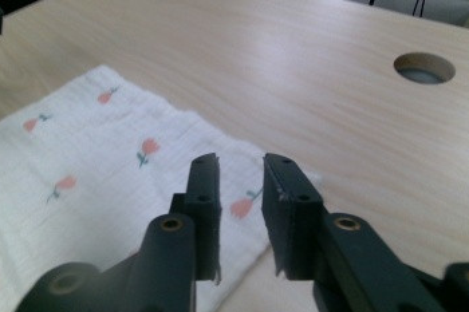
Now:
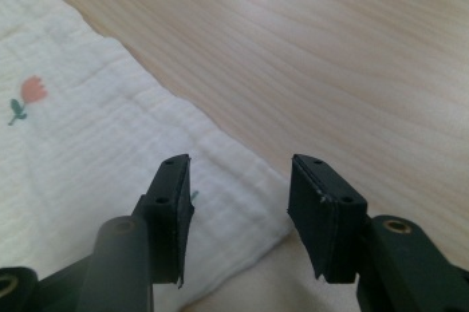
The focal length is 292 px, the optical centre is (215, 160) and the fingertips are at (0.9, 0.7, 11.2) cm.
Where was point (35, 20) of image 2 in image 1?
[139, 106]
